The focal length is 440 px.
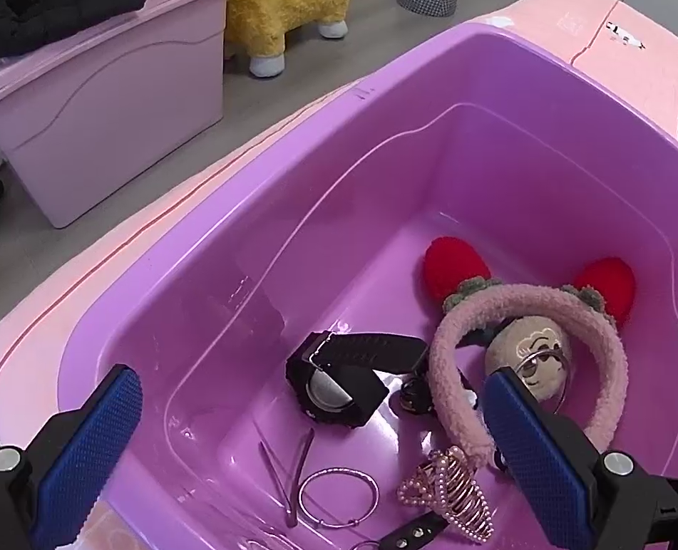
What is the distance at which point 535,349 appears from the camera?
0.969 feet

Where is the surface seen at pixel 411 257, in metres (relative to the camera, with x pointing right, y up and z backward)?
(0.063, 0.015, -0.377)

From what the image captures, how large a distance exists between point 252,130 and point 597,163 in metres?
1.028

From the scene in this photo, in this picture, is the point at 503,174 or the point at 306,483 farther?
the point at 503,174

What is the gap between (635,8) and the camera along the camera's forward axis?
4.781 ft

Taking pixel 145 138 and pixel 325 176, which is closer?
pixel 325 176

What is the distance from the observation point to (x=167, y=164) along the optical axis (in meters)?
1.063

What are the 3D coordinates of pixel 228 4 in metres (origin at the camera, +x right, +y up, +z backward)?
(-0.313, 0.781, -1.064)

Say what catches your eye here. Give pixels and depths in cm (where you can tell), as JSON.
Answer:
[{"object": "watch", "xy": [346, 376], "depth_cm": 25.7}, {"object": "grey floor", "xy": [216, 142], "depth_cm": 112.1}, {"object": "thin hair clip", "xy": [293, 490], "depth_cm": 26.7}, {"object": "purple tub", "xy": [584, 107], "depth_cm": 27.0}, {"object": "ring", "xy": [338, 496]}, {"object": "lilac storage box", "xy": [100, 107], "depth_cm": 78.0}]

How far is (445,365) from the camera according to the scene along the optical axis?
28.0 centimetres

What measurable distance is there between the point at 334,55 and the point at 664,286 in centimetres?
140.4

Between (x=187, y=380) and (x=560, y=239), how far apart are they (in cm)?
32.1

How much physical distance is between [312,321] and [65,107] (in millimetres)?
749

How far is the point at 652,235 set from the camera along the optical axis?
28.9 centimetres

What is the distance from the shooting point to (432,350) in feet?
0.962

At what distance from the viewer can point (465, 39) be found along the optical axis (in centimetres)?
25.3

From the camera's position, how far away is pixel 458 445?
0.770 ft
